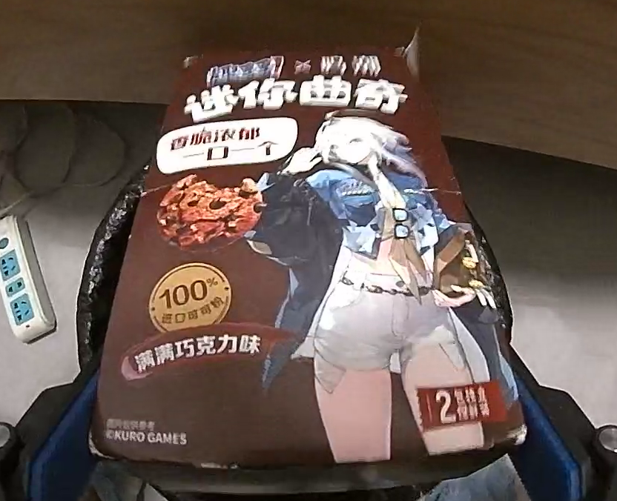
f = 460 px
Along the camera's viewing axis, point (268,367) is 9.0 cm out.
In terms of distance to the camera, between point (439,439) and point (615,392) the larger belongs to point (615,392).
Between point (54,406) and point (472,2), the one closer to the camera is point (54,406).
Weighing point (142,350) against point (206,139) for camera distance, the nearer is point (142,350).
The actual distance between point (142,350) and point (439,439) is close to 6.4 cm.
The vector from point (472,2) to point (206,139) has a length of 13.5 cm.
